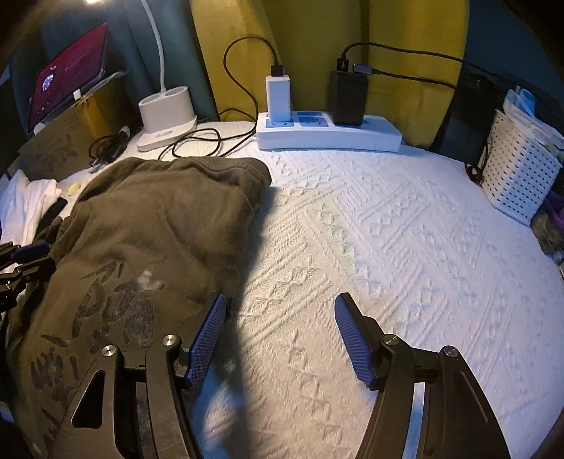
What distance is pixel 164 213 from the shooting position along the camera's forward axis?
0.165 metres

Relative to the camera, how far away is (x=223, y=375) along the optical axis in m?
0.105

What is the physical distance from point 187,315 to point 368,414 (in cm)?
12.1

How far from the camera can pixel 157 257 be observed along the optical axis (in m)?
0.136

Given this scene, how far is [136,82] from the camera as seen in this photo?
249mm

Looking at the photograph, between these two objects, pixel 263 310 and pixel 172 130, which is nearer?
pixel 263 310

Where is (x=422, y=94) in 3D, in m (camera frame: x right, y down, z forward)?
(0.183, -0.188, 0.186)

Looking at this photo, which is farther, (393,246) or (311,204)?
(311,204)

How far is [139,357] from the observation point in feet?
0.210

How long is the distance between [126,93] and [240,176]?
37.3 centimetres

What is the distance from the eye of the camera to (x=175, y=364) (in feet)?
0.206

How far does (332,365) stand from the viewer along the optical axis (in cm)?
10.6

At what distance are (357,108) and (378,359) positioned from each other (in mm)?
252

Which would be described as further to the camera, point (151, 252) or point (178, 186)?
point (178, 186)

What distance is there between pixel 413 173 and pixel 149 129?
15.95 inches

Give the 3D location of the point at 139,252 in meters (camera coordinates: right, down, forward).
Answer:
(-0.105, 0.009, 0.137)

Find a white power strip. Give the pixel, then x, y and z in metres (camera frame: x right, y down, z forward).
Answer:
[327, 136], at (0.056, -0.123, 0.231)

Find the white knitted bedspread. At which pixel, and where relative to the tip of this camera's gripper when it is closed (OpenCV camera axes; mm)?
(405, 247), offset (98, -31, 23)

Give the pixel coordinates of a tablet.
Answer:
(71,71)

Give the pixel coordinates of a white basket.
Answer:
(518, 176)

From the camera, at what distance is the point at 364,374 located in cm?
6.8
